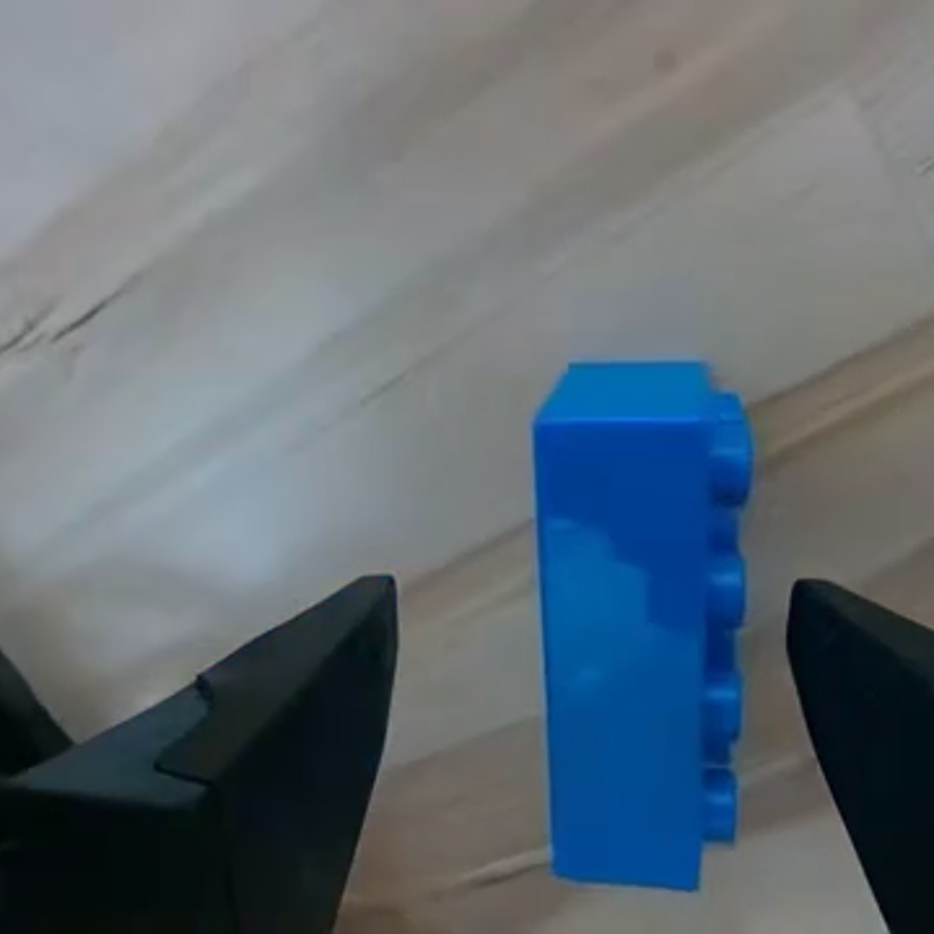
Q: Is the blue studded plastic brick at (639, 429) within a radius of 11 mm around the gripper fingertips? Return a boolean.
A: false
